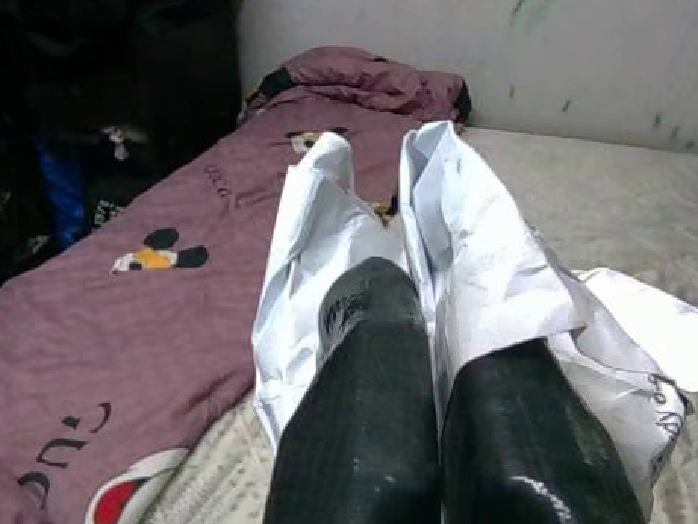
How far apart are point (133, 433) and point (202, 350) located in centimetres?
13.4

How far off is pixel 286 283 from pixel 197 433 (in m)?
0.564

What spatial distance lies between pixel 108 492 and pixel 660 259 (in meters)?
0.777

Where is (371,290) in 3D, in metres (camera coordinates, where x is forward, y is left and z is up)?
(0.086, -0.003, -0.004)

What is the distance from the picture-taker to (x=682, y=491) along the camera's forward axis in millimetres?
559

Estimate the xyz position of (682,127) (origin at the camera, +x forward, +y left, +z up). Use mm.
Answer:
(1228, -677, 272)

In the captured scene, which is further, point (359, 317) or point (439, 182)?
point (439, 182)

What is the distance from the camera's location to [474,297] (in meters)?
0.075

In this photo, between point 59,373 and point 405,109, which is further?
point 405,109

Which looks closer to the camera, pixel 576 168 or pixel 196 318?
pixel 196 318

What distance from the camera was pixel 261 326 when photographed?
111 mm

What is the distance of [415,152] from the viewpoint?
0.398ft

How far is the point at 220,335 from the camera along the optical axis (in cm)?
74.6

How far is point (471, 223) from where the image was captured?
89mm

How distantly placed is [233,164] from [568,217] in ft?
1.959

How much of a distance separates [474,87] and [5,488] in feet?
3.760

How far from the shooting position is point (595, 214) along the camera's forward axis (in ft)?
3.304

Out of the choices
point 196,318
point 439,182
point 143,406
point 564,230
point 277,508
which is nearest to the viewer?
point 277,508

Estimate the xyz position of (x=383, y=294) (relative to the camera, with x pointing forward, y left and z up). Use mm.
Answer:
(83, -5, -4)

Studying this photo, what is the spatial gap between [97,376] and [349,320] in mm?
678

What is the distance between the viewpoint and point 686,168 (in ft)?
3.792

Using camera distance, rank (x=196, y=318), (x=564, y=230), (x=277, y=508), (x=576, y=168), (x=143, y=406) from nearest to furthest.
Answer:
(x=277, y=508)
(x=143, y=406)
(x=196, y=318)
(x=564, y=230)
(x=576, y=168)

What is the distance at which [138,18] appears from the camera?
1.140 metres
